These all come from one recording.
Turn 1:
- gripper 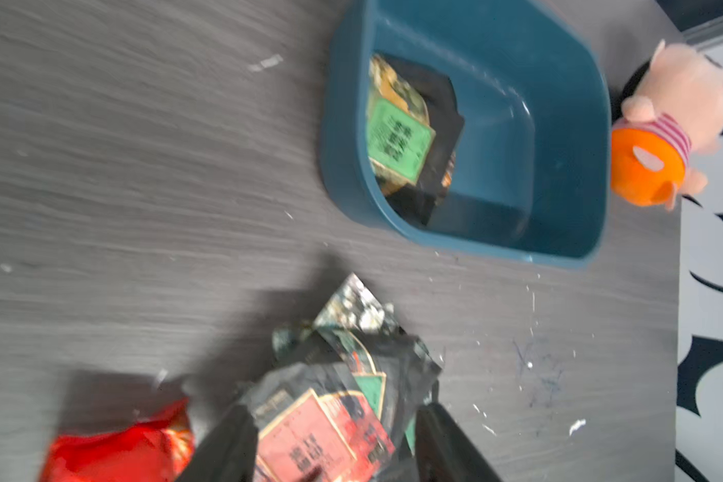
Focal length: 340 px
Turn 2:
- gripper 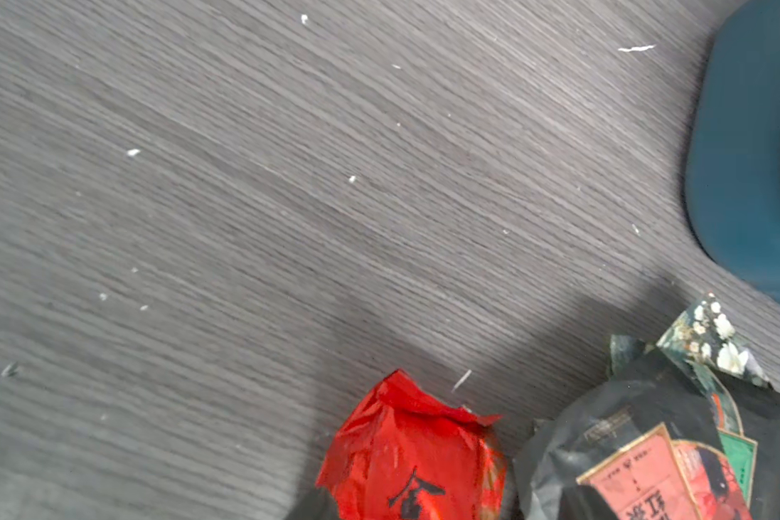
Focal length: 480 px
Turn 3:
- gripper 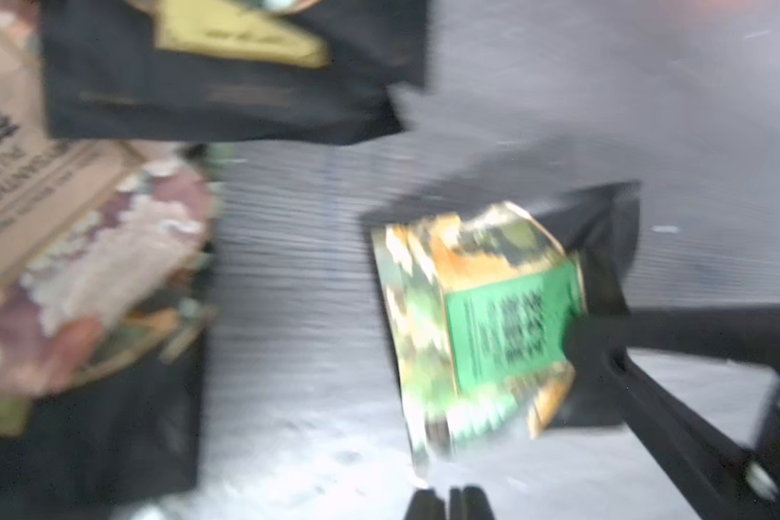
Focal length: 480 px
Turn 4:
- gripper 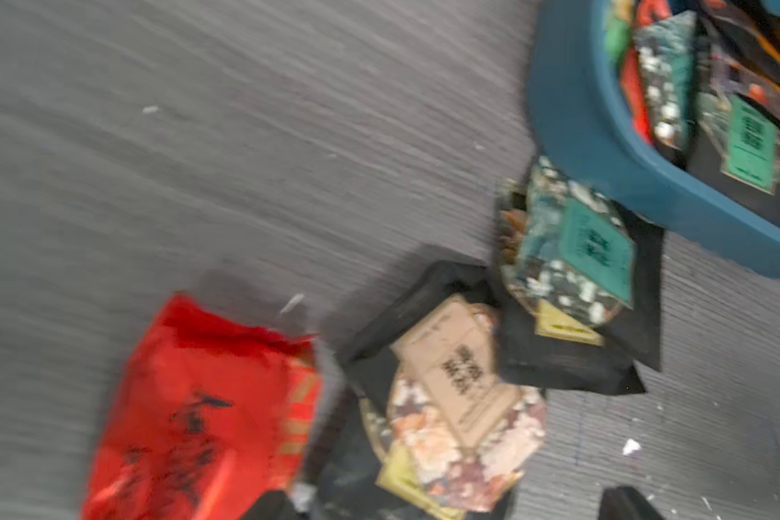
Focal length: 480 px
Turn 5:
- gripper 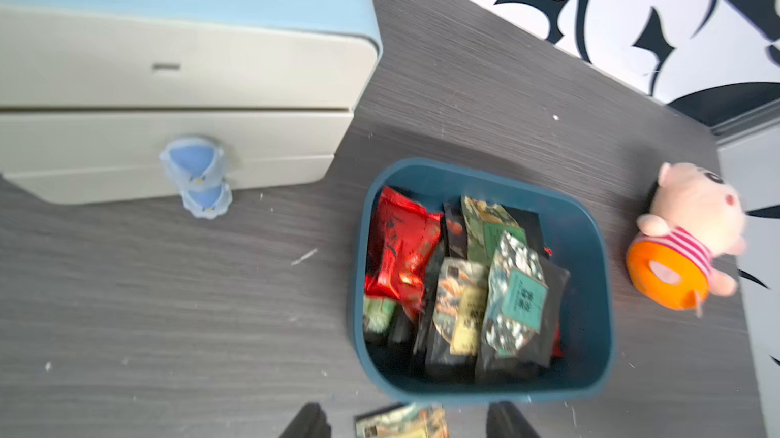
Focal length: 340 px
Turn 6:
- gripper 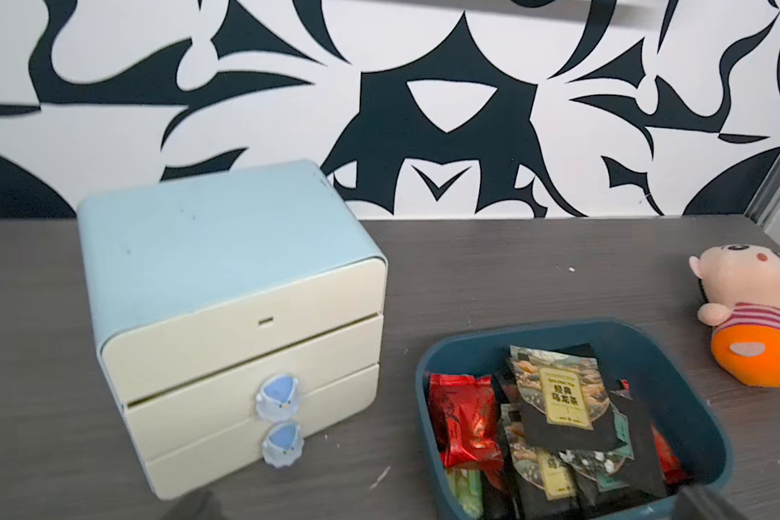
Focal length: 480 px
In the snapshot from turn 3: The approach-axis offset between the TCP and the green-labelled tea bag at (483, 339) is 2.6 inches.
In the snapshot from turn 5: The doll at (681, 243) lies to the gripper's right.
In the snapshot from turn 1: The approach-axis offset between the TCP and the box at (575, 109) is 9.5 inches.
